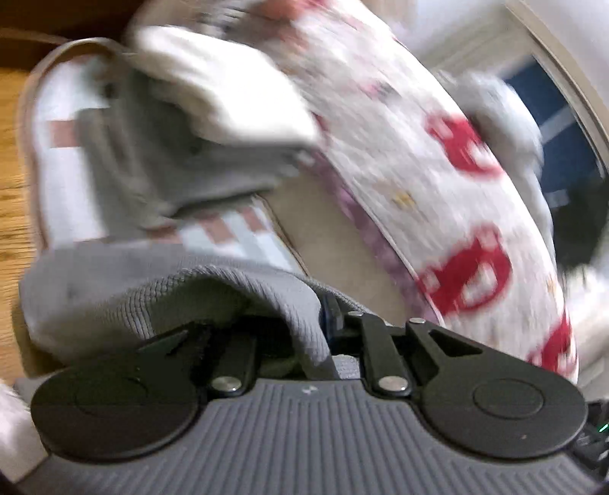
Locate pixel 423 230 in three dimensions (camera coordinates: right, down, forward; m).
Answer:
(0.262, -0.019, 0.606)

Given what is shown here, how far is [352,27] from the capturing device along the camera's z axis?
0.633m

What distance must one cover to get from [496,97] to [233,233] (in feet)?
2.565

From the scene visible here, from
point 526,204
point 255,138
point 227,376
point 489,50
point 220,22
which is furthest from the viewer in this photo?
point 489,50

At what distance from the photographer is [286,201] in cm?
71.5

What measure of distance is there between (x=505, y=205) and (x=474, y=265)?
0.174 meters

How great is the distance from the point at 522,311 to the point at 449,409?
0.731m

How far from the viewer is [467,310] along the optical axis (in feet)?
1.918

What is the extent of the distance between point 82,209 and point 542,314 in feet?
3.263

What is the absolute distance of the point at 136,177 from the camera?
31.2 cm

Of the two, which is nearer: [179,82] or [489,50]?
[179,82]

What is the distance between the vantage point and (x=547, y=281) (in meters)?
0.540

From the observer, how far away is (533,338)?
0.540 meters

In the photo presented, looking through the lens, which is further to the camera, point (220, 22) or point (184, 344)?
point (220, 22)

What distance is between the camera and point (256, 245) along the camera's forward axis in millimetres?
648

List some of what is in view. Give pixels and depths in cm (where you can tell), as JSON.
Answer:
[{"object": "red-printed blanket", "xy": [438, 183], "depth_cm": 59.3}, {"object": "grey waffle-knit cloth", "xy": [183, 293]}, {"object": "pink-and-white checked rug", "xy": [228, 232], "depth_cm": 59.3}]

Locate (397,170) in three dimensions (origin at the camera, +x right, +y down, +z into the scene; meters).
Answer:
(0.205, -0.156, 0.613)

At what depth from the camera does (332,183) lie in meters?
0.653
